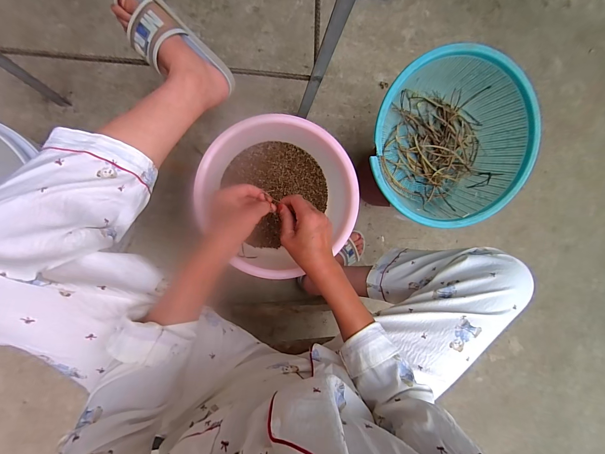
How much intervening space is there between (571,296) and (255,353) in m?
1.081

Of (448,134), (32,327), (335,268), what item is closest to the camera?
(32,327)

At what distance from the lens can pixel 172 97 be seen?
0.466 m

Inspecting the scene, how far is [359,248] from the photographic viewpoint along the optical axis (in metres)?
0.837

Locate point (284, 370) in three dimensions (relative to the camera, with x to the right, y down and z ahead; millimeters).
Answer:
(-25, 202, 399)

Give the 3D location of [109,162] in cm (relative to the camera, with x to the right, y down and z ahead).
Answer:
(-25.7, -8.5, 37.7)

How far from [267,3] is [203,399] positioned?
0.962 metres

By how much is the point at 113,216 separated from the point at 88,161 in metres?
0.078

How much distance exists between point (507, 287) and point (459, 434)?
0.942 feet

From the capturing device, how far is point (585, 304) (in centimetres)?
95.3

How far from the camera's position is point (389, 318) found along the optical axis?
20.29 inches

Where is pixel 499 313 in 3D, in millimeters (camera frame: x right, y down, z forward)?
(327, 143, 470)

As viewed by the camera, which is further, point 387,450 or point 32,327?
point 32,327

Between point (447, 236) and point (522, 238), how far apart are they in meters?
0.268

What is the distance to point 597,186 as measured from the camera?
952 mm

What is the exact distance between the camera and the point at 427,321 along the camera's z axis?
0.492 metres

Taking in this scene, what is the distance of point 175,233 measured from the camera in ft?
2.657

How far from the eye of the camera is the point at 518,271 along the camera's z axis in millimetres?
490

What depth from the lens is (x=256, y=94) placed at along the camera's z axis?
2.662 ft

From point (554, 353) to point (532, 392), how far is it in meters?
0.147

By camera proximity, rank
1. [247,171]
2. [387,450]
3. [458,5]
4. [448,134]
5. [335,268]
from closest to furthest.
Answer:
[387,450] < [335,268] < [247,171] < [448,134] < [458,5]

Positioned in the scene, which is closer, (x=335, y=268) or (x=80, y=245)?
(x=80, y=245)

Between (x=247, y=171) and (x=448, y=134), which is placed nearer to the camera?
(x=247, y=171)
